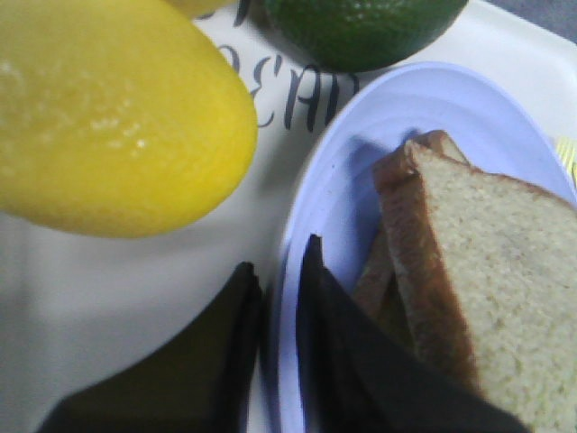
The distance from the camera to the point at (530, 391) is 13.8 cm.
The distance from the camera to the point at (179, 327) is 14.3 cm.
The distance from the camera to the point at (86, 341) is 12.7 cm.
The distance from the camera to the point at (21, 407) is 11.6 cm.
